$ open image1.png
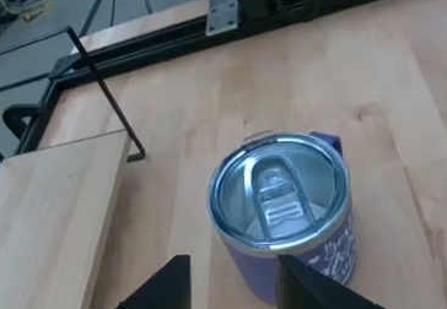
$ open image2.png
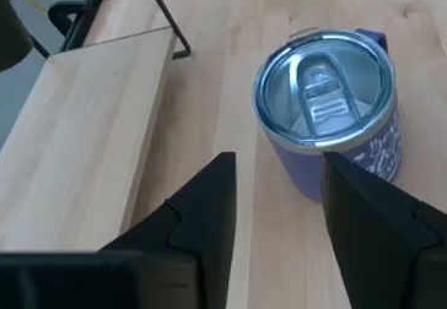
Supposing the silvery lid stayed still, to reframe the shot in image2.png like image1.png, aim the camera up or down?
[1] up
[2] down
1
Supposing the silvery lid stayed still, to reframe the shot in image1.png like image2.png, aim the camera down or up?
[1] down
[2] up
1
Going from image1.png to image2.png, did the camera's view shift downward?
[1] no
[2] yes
2
